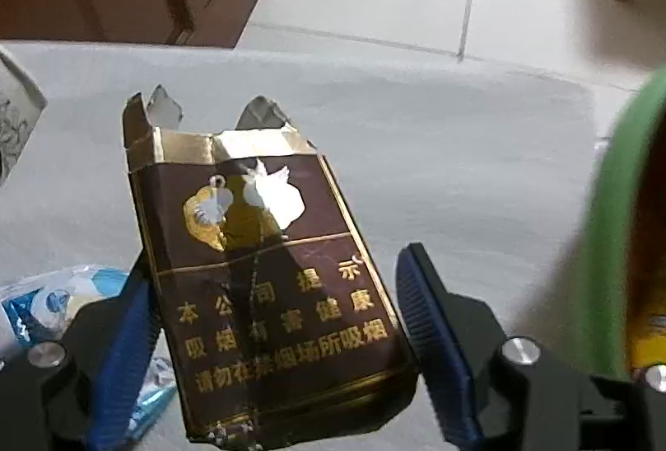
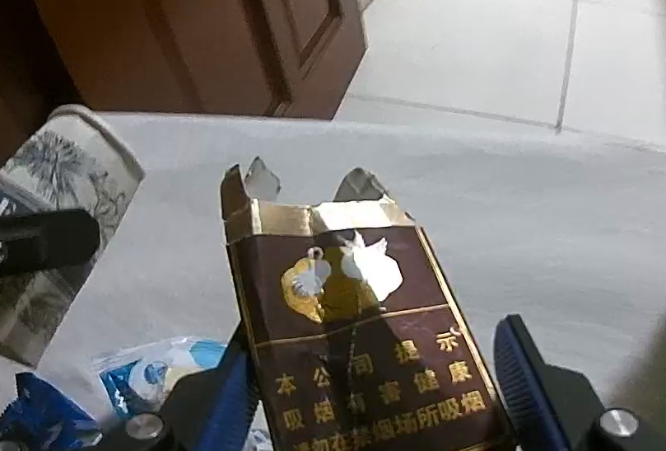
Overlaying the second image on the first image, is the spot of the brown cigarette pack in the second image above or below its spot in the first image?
below

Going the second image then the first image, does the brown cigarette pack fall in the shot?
no

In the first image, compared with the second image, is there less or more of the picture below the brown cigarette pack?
more

